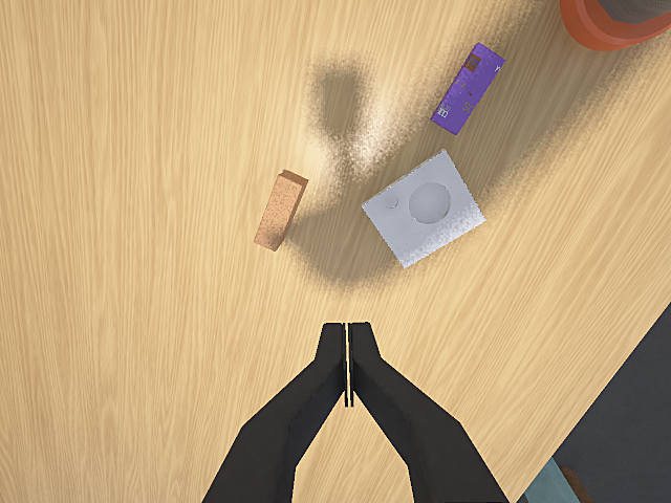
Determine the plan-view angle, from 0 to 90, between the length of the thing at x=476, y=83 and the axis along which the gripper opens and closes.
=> 59 degrees
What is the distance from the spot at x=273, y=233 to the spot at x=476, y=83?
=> 21 cm
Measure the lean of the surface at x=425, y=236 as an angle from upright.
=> 90 degrees
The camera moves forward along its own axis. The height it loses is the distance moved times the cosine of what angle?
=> 21 degrees
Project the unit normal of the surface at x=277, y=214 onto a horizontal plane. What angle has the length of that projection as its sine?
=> 0 degrees
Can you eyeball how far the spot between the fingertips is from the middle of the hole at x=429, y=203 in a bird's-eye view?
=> 7 cm
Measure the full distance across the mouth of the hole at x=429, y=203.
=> 4 cm
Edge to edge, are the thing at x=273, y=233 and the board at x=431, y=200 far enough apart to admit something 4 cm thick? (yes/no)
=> yes
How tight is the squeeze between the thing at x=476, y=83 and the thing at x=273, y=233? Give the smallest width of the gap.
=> 12 cm
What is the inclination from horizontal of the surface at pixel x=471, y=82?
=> 0 degrees
